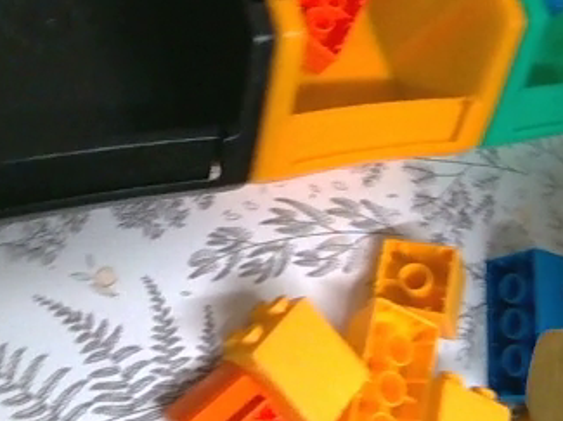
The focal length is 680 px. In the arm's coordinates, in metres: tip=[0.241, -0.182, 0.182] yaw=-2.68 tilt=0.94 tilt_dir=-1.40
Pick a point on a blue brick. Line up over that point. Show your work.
Blue brick: pixel (530, 281)
Spot straight below the gripper: (22, 404)
Error right in the picture: about 0.218 m
Error up in the picture: about 0.049 m
Picture right, in the arm's axes = (cos(yaw), sin(yaw)) = (cos(-2.68), sin(-2.68)) = (-0.895, -0.445)
Picture up, in the arm's axes = (-sin(yaw), cos(yaw)) = (0.445, -0.895)
Move = error right * picture right + error up * picture up = 0.218 * (-0.895, -0.445) + 0.049 * (0.445, -0.895) = (-0.173, -0.141) m
Goal = tip + move = (0.241, -0.182) + (-0.173, -0.141) = (0.068, -0.323) m
Distance to move = sqrt((-0.173)^2 + (-0.141)^2) = 0.223 m
Lined up already (within 0.02 m)? 0.223 >= 0.02, so no
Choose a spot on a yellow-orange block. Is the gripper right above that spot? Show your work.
Yellow-orange block: pixel (288, 347)
Spot straight below the gripper: (22, 404)
Error right in the picture: about 0.089 m
Error up in the picture: about 0.018 m
Picture right, in the arm's axes = (cos(yaw), sin(yaw)) = (cos(-2.68), sin(-2.68)) = (-0.895, -0.445)
Picture up, in the arm's axes = (-sin(yaw), cos(yaw)) = (0.445, -0.895)
Move = error right * picture right + error up * picture up = 0.089 * (-0.895, -0.445) + 0.018 * (0.445, -0.895) = (-0.072, -0.056) m
Goal = tip + move = (0.241, -0.182) + (-0.072, -0.056) = (0.169, -0.238) m
Distance to move = sqrt((-0.072)^2 + (-0.056)^2) = 0.091 m
Lined up (within 0.02 m)? 0.091 >= 0.02, so no
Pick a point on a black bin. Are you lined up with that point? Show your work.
Black bin: pixel (92, 26)
Spot straight below the gripper: (22, 404)
Error right in the picture: about 0.018 m
Error up in the picture: about 0.154 m
Picture right, in the arm's axes = (cos(yaw), sin(yaw)) = (cos(-2.68), sin(-2.68)) = (-0.895, -0.445)
Picture up, in the arm's axes = (-sin(yaw), cos(yaw)) = (0.445, -0.895)
Move = error right * picture right + error up * picture up = 0.018 * (-0.895, -0.445) + 0.154 * (0.445, -0.895) = (0.052, -0.146) m
Goal = tip + move = (0.241, -0.182) + (0.052, -0.146) = (0.293, -0.328) m
Distance to move = sqrt(0.052^2 + (-0.146)^2) = 0.155 m
Lined up (within 0.02 m)? 0.155 >= 0.02, so no
